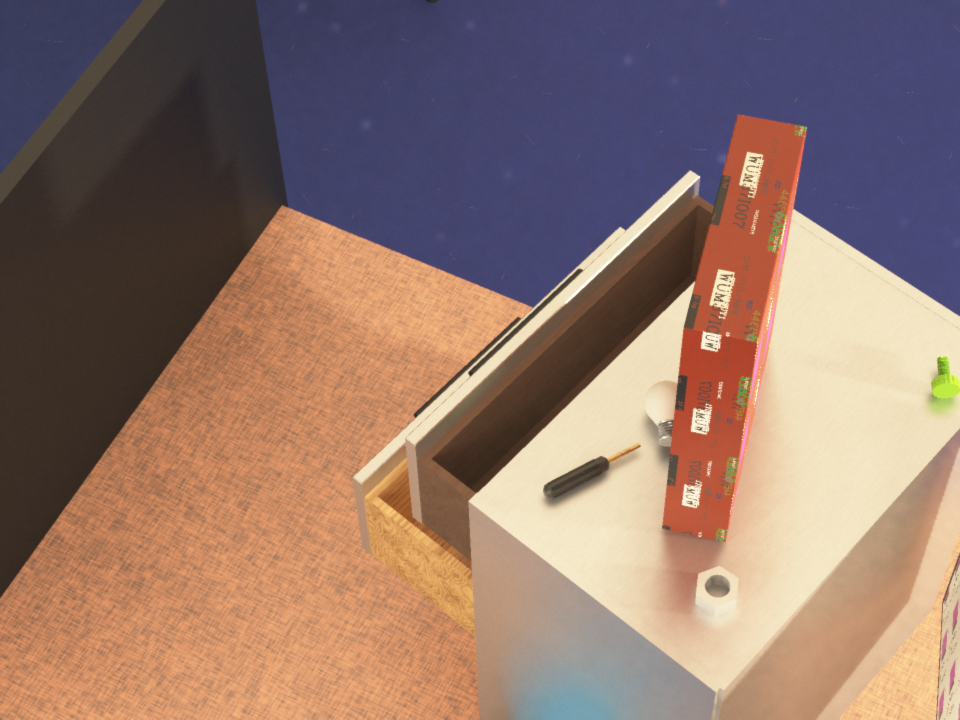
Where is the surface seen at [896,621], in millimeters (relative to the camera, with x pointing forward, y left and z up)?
(2045, -411, -258)

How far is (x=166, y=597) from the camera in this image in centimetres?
220.0

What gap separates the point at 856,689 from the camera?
2090mm

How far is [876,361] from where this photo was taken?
5.864ft

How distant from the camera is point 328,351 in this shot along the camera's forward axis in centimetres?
237.1

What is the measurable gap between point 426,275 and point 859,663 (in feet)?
2.342

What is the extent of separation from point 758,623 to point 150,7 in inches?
33.94

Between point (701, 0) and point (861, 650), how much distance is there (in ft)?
6.428

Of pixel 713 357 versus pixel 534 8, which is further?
pixel 534 8

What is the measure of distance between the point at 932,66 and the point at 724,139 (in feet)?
1.327

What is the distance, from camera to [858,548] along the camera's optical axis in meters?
1.708

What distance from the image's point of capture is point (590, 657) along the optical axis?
1.757 metres

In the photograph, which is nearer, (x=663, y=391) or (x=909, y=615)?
(x=663, y=391)

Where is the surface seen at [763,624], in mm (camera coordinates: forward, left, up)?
(1650, -225, -210)

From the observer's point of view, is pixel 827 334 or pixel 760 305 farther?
pixel 827 334

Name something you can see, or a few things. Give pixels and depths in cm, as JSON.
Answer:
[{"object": "screwdriver", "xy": [582, 474], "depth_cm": 171.4}, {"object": "box", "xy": [731, 325], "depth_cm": 145.8}]

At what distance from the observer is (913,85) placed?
3.593m

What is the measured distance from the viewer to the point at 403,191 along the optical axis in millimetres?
3486
